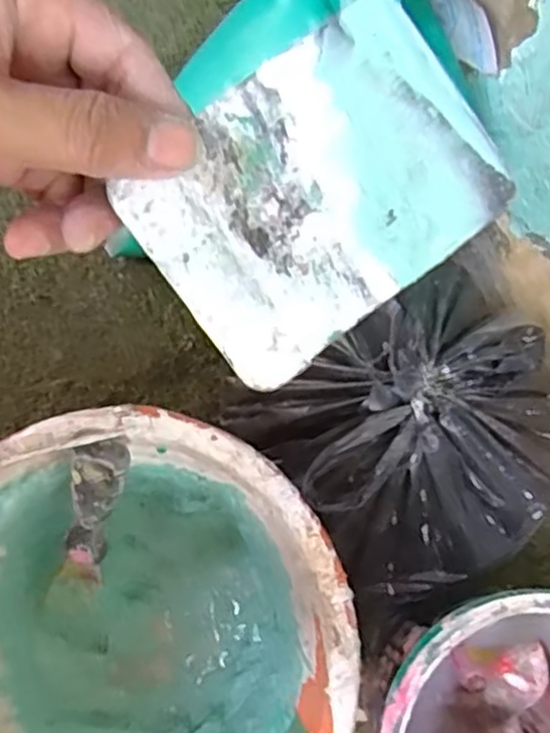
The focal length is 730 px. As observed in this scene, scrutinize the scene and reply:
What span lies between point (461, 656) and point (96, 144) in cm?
38.5

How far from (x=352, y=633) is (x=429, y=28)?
348 mm

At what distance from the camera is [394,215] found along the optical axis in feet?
0.725

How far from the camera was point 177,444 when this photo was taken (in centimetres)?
39.2

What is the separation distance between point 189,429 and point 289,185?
19.7 cm

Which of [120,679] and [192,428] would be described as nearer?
[192,428]

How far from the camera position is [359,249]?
0.725 ft

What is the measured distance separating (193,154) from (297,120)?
1.45 inches

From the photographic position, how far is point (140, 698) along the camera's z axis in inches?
19.89

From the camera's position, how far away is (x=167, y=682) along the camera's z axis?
0.508 m

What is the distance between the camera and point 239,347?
21.6 centimetres

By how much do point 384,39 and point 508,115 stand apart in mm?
259

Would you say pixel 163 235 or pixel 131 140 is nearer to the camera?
pixel 131 140

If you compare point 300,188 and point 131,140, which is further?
point 300,188

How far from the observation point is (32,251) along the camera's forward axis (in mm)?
221

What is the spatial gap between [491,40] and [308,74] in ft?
0.854

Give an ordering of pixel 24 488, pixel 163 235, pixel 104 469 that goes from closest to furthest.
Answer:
pixel 163 235 < pixel 104 469 < pixel 24 488

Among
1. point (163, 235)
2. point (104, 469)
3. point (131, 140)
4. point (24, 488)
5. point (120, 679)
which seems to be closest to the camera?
point (131, 140)

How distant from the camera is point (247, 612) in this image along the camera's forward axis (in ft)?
1.661

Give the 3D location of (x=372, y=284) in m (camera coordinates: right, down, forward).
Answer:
(0.030, -0.025, 0.222)

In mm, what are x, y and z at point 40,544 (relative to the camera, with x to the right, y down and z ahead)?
(-155, 117, 480)

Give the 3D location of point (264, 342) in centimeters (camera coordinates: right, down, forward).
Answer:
(-0.3, -0.7, 21.7)

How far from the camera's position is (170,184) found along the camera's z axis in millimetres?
210
